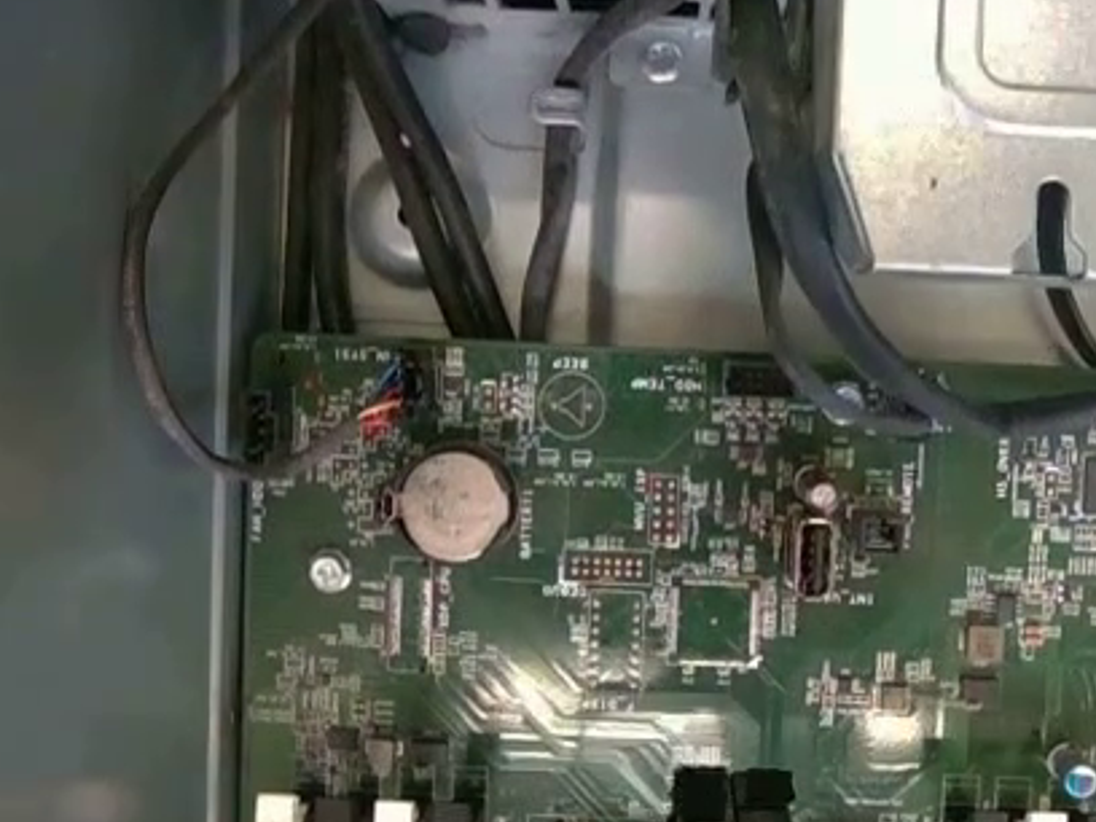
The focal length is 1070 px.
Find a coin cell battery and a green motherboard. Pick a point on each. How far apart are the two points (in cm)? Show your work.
Coin cell battery: at (460, 503), depth ≈ 19.3 cm
Green motherboard: at (710, 632), depth ≈ 20.1 cm
Offset across the image ≈ 5.2 cm
Depth offset = 20.1 - 19.3 = 0.8 cm
Distance = √(offset across the image² + depth offset²) = √(5.2² + 0.8²) = 5.3 cm
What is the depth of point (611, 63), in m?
0.21
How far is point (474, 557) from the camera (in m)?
0.19
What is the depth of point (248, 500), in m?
0.20
